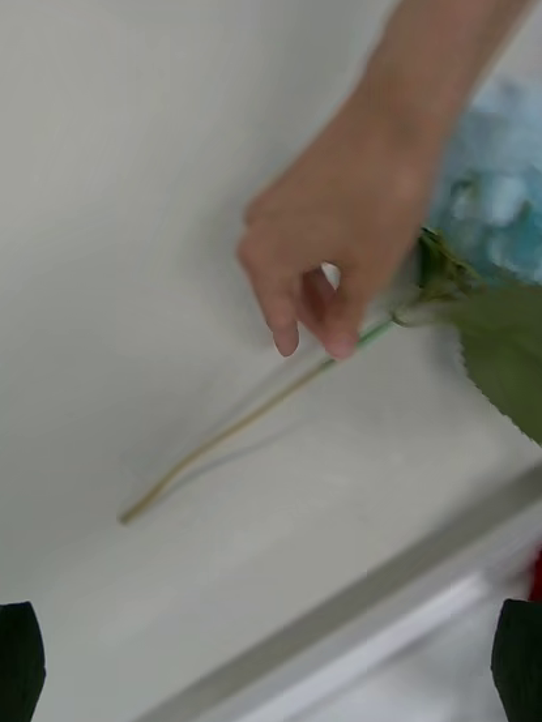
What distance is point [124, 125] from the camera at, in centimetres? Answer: Roughly 31.9 cm
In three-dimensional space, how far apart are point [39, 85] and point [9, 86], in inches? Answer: Roughly 0.8 in
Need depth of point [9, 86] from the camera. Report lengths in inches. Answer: Roughly 12.8 in
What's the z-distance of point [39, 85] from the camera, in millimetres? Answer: Roughly 323 mm
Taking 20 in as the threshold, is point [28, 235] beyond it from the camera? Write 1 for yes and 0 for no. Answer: 0
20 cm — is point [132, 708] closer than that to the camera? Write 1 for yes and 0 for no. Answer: 0
